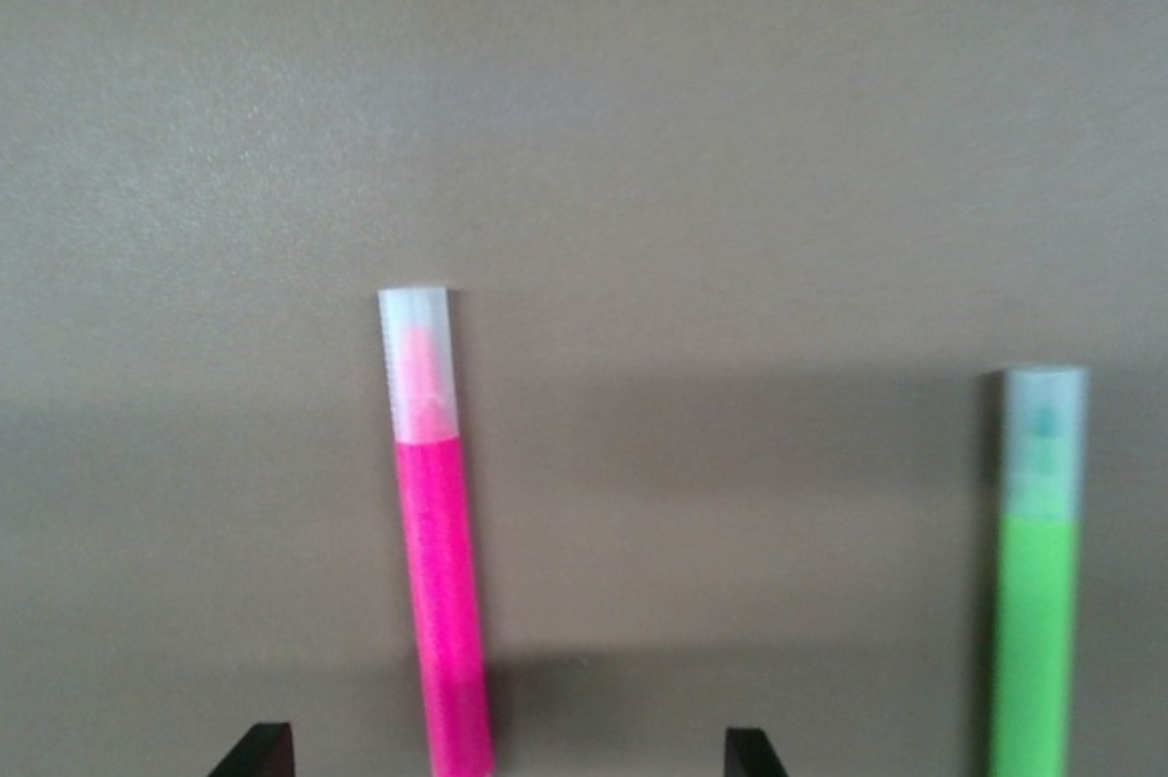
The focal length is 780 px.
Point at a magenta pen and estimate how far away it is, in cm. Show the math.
Location: (413, 313)
Edges: (407, 550), (471, 544)
Span in the image = √((471 - 407)² + (550 - 544)²) = 64 px
Actual span ≈ 1.6 cm
Depth = focal length × actual span / span in the image = 780 × 1.6 / 64 = 19.5 cm
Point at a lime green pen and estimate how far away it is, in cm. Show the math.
Location: (1044, 405)
Edges: (995, 615), (1073, 619)
Span in the image = √((1073 - 995)² + (619 - 615)²) = 78 px
Actual span ≈ 1.8 cm
Depth = focal length × actual span / span in the image = 780 × 1.8 / 78 = 18.0 cm
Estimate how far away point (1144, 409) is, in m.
0.184
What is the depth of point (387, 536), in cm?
19.8
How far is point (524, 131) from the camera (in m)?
0.176
